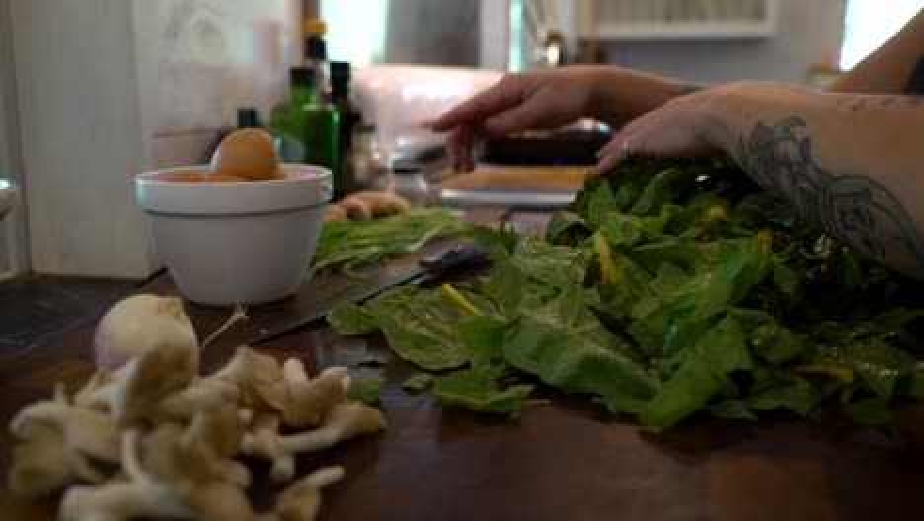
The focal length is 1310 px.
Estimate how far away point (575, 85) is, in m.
1.187
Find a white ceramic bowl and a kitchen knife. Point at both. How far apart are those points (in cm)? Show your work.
White ceramic bowl: at (235, 231), depth ≈ 90.5 cm
Kitchen knife: at (368, 285), depth ≈ 98.8 cm
Offset across the image ≈ 9.4 cm
Depth offset = 98.8 - 90.5 = 8.3 cm
Total distance = √(offset across the image² + depth offset²) = √(9.4² + 8.3²) = 12.5 cm
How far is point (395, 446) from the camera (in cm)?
74.1
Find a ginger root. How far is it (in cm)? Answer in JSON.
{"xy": [366, 206], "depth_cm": 120.8}
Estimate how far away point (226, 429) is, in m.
0.686
